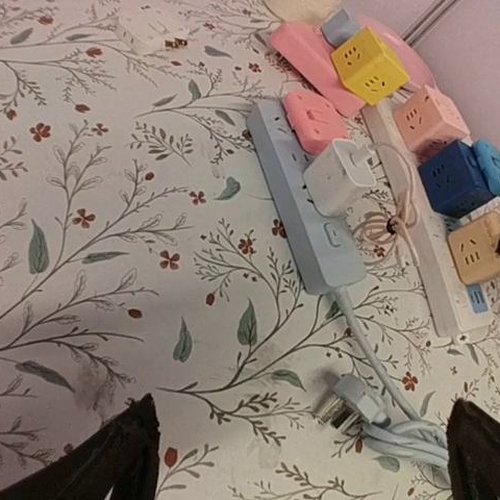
<question>To check whether a tray fits between them, you run a ruler from the socket strip at column 458, row 306 toward the white plug at column 336, row 181. Which way in the picture does it point, left or right?</question>
<answer>left</answer>
<question>To stop the white plug at column 336, row 181 from being pushed sideways into the pink cube-shaped plug at column 428, row 120, which side of the white plug at column 336, row 181 should a stopper go on, right or left, as the camera sees it?</question>
<answer>right</answer>
<question>Tap the pink cube-shaped plug at column 428, row 120 on its side nearest the light blue power strip at column 329, row 263. Does it scoot right or left as the camera sees it?</question>
<answer>right</answer>
<question>If only the left half of the picture were kept, would the socket strip at column 458, row 306 be cropped out?</question>
<answer>yes</answer>
